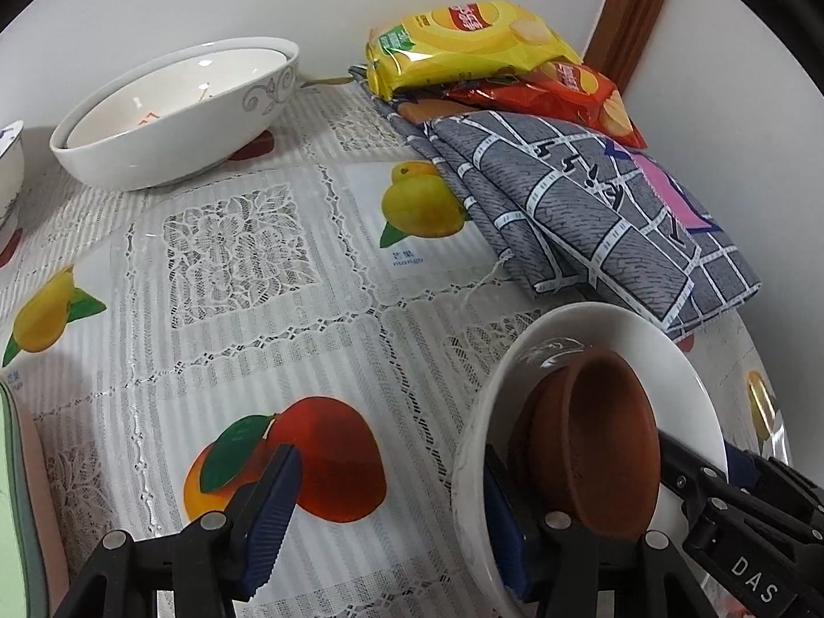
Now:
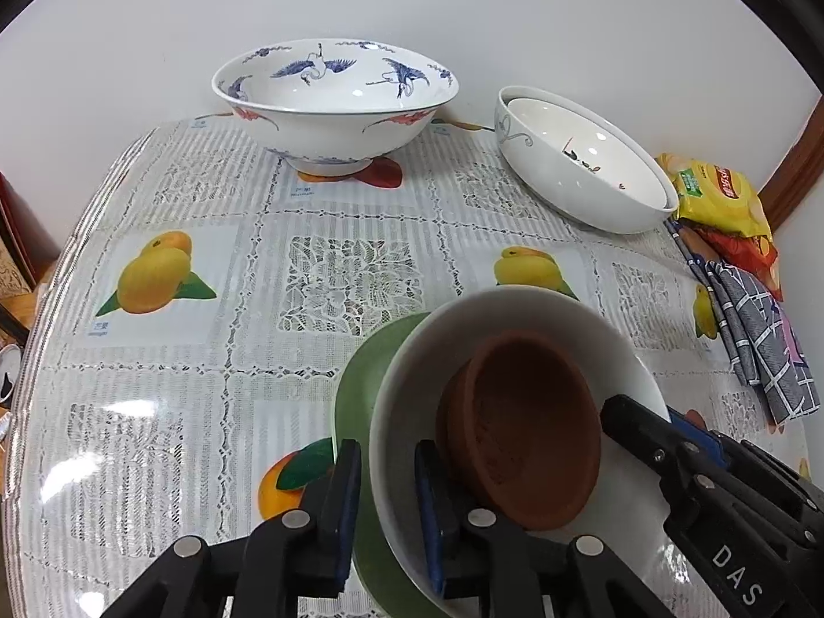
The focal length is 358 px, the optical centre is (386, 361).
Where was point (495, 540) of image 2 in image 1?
on the gripper
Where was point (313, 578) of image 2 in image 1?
on the gripper
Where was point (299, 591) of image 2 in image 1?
on the gripper
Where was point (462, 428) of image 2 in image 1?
moved
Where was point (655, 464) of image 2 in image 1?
on the gripper
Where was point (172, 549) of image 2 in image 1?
on the gripper
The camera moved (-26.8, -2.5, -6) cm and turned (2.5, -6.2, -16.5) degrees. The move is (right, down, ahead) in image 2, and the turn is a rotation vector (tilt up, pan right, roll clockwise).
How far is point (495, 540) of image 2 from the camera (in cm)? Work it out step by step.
Match in image 1: it moves with the camera, so can't triangulate
Estimated depth ~ 7.0 cm
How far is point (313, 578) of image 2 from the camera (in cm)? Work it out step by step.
Match in image 1: it moves with the camera, so can't triangulate
Estimated depth ~ 6.5 cm
